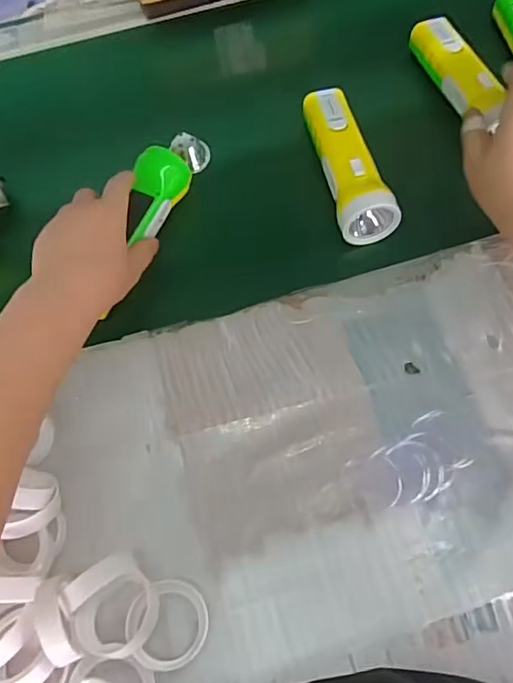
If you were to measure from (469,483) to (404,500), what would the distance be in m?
0.052

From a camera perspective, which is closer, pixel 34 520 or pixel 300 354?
pixel 34 520

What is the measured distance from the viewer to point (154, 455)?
0.409 metres

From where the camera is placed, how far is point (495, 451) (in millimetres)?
405

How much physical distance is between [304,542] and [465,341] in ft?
0.680

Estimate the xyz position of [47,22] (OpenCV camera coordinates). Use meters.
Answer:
(-0.222, -0.339, 0.560)

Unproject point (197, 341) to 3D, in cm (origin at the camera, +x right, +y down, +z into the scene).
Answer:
(-4.9, 0.0, 44.0)

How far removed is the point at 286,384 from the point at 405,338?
10.7 cm

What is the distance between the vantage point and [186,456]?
0.408m

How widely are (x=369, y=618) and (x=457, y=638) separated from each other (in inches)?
2.31

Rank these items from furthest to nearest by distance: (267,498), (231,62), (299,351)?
(231,62)
(299,351)
(267,498)

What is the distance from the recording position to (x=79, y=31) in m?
0.558

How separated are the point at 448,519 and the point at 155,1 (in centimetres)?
55.2

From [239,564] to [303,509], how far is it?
0.060m

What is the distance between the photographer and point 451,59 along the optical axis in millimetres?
486

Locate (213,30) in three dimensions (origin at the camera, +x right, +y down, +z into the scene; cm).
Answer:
(-4.8, -34.9, 59.1)

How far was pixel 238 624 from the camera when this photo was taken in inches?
14.33

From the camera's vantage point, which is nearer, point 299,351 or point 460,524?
point 460,524

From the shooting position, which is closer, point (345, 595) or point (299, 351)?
point (345, 595)

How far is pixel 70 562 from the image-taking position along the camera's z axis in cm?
37.8

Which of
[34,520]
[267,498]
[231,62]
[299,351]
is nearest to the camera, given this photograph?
[34,520]

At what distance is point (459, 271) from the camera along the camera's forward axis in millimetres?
452

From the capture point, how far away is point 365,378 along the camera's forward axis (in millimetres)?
427
